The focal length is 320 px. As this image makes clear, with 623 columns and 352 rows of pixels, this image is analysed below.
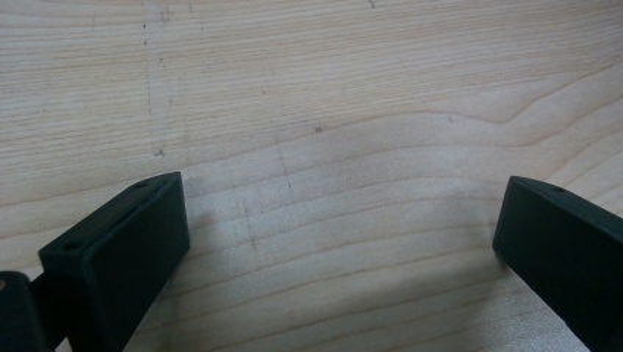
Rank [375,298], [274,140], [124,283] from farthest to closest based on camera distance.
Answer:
[274,140], [375,298], [124,283]

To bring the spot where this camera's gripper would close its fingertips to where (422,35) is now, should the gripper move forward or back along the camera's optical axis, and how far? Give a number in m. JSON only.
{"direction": "forward", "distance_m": 0.021}

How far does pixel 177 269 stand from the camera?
0.092 m

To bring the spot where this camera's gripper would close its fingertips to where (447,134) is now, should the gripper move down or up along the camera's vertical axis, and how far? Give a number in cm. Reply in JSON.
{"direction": "up", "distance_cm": 2.2}

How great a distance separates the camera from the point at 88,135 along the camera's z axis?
11.2cm

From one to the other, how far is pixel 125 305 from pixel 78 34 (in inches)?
5.04

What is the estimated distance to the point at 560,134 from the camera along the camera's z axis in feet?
0.373

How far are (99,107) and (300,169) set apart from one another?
79 millimetres

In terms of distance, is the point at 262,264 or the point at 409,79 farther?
the point at 409,79

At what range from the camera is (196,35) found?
0.438ft

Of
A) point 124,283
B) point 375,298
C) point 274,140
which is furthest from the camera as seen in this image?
point 274,140

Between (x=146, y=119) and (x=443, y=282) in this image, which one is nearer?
(x=443, y=282)

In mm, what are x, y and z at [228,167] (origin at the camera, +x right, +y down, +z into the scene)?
(-28, -3, 107)

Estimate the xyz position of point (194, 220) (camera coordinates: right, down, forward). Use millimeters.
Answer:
(-36, 14, 99)

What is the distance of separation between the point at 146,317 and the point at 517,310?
0.338 feet

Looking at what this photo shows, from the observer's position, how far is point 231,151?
109 millimetres

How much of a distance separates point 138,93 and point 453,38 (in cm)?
12.9

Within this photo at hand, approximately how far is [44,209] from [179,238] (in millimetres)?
55

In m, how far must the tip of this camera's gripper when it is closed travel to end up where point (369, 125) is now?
0.028

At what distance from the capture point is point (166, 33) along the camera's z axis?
13.4 cm

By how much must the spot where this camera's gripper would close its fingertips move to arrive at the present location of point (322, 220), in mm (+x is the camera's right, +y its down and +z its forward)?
(-6, 6, -14)

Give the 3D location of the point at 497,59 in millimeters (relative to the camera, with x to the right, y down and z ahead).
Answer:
(75, -48, 129)

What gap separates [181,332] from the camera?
8.6 centimetres

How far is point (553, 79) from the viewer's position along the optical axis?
12.4cm

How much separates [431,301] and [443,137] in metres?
0.056

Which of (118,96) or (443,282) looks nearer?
(443,282)

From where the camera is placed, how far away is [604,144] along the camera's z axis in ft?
0.367
